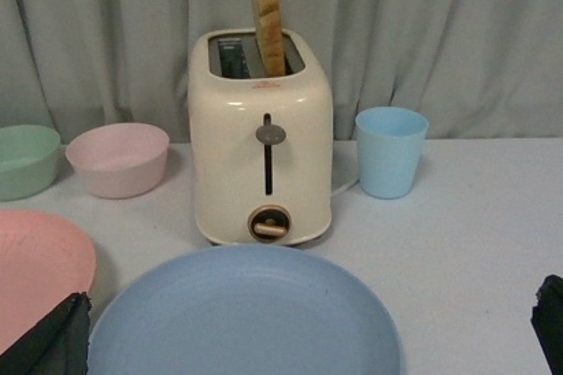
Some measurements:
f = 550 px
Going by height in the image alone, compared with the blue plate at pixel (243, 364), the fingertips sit higher.
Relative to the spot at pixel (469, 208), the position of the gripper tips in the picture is lower.
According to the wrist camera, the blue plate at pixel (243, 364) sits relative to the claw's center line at 10.1in down.
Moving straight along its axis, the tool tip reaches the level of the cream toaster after 12.9in.
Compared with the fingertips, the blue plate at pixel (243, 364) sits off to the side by 0.4in left.
